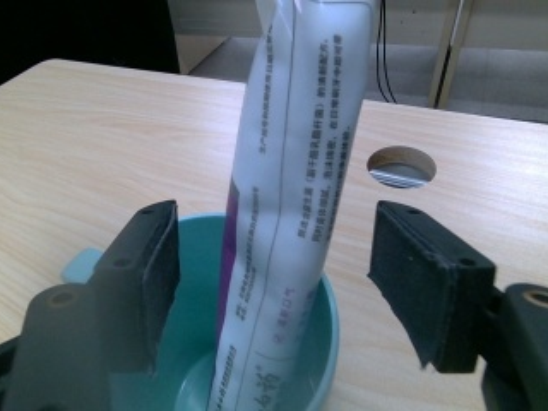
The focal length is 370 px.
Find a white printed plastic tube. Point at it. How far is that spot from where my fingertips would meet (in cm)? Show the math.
Where the fingertips would meet: at (272, 226), depth ~ 11.2 cm
White printed plastic tube: at (307, 81), depth ~ 7.0 cm
Forward = object depth - fingertip depth = 7.0 - 11.2 = -4.2 cm
Right of the fingertips ~ 0.3 cm
Down from the fingertips ~ -3.0 cm
Distance = sqrt(forward**2 + right**2 + down**2) = sqrt((-4.2)**2 + 0.3**2 + (-3.0)**2) = 5.2 cm
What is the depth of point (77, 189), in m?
0.338
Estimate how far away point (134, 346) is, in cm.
7.1
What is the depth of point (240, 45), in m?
2.139
